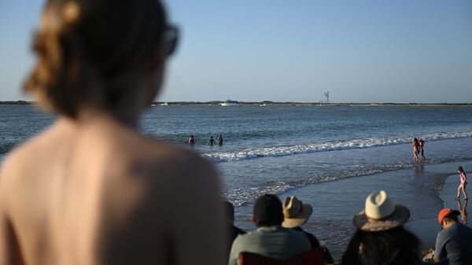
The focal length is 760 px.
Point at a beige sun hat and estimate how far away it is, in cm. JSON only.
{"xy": [381, 214], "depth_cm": 473.2}
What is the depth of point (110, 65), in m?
2.60
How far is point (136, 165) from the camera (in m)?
2.52
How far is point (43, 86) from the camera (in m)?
2.62
